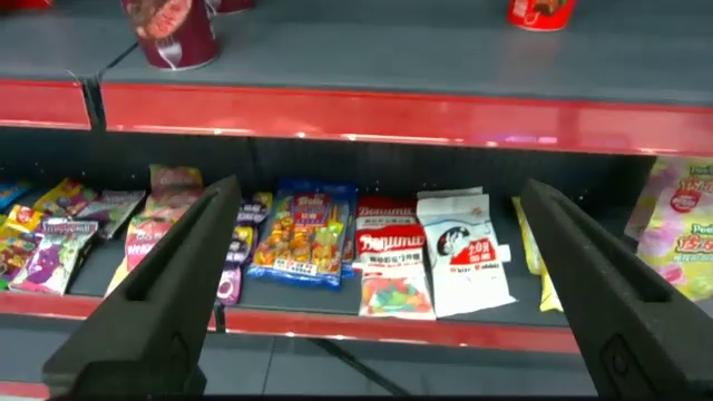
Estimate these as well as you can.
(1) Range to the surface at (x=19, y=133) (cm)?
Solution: It's 75.9 cm away.
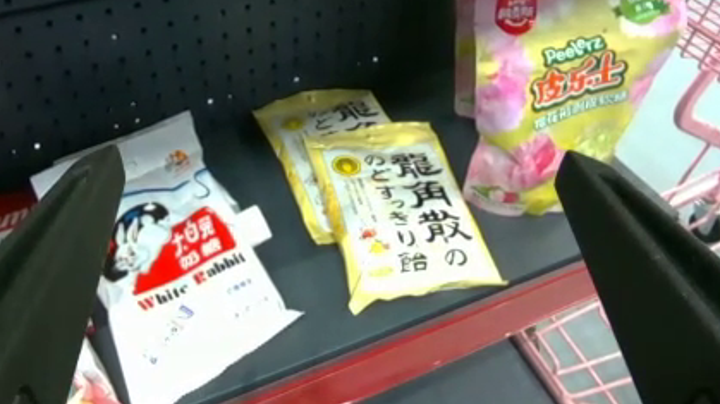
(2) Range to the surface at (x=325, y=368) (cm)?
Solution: It's 42.6 cm away.
